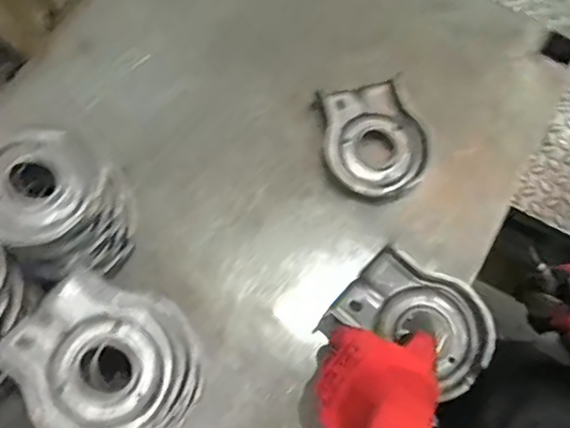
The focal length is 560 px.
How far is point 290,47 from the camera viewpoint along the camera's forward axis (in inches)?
23.89

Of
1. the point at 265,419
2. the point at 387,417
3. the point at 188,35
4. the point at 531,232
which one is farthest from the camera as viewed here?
the point at 531,232

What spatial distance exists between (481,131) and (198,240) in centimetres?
30.8

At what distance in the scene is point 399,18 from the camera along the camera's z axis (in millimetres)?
587

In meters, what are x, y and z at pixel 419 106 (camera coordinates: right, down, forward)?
(0.136, -0.108, 0.569)

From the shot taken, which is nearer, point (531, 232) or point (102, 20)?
point (102, 20)

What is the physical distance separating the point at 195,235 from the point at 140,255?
55 mm

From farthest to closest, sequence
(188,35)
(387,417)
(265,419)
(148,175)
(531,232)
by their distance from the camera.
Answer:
(531,232), (188,35), (148,175), (265,419), (387,417)

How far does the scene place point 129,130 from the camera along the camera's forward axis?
1.884 ft

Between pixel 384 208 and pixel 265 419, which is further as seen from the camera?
pixel 384 208

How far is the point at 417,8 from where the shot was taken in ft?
1.949

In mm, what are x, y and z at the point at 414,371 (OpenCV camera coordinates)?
(89, 108, 385)

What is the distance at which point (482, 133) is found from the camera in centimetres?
58.4

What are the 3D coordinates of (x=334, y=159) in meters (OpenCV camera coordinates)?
(0.048, -0.054, 0.552)

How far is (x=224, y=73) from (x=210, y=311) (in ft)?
0.838

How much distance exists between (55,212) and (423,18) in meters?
0.415

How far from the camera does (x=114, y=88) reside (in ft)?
1.901

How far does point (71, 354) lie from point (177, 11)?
384 mm

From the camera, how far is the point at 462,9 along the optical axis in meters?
0.602

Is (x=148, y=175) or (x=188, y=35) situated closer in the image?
(x=148, y=175)

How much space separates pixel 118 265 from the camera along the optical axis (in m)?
0.518

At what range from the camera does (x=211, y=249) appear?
53.3 cm
